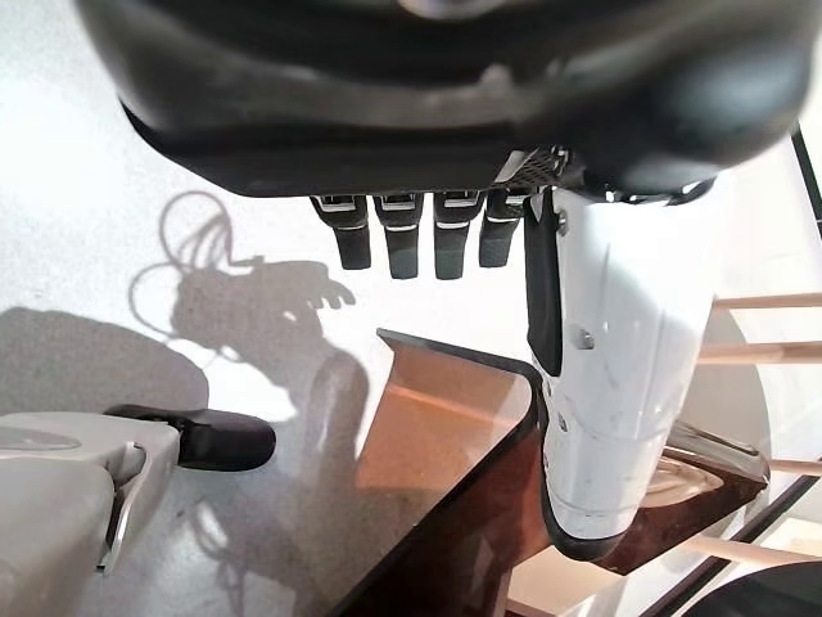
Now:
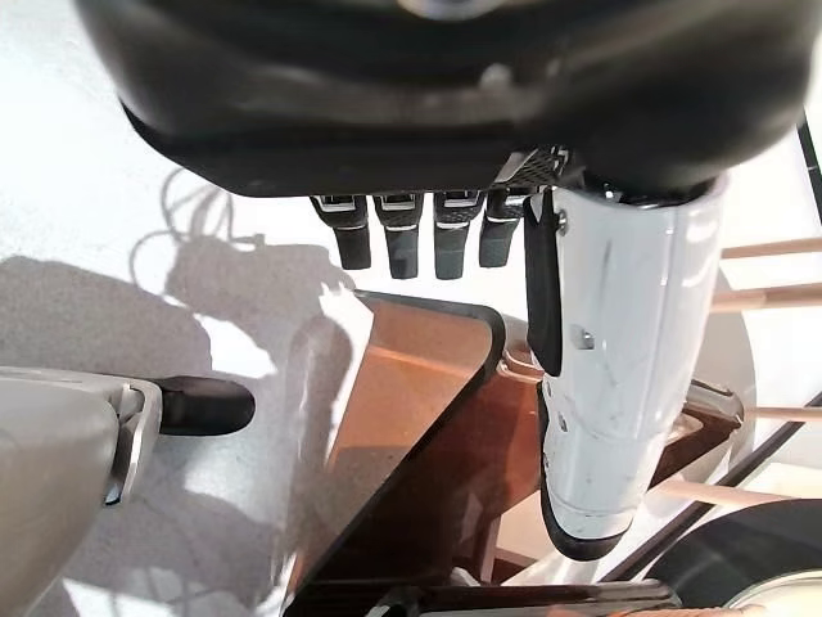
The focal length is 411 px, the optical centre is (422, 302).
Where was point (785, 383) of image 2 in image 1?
[802, 438]
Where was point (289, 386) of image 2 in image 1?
[310, 422]
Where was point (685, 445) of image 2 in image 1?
[706, 503]
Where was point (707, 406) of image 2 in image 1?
[730, 465]
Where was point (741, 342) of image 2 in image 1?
[754, 392]
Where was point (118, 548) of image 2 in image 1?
[132, 585]
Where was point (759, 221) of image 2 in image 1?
[769, 271]
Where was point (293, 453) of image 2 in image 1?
[309, 491]
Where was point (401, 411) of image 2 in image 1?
[417, 452]
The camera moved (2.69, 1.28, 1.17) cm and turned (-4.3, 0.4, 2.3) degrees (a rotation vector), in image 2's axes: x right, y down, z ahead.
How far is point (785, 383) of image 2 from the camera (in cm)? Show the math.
In image 1: (802, 438)
Lens distortion: small
With the camera's turn undone = (802, 438) rotated by (4.3, -0.4, -2.3) degrees = (794, 389)
Disparity in x = 794 - 785 = 9 px, too small to triangulate
Depth by eye ≈ 105.5 cm
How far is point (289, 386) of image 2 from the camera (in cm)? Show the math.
In image 1: (310, 422)
Lens distortion: small
With the camera's turn undone = (310, 422) rotated by (4.3, -0.4, -2.3) degrees = (313, 394)
Disparity in x = 313 - 289 = 24 px
Pixels from centre = 313 - 422 = -109 px
Depth = (focal length * move right - pixels from centre * move ahead) / disparity = (411 * 2.69 - (-109) * 1.17) / 24 = (1105.59 - (-127.53)) / 24 = 1233.12 / 24 = 51.4 cm
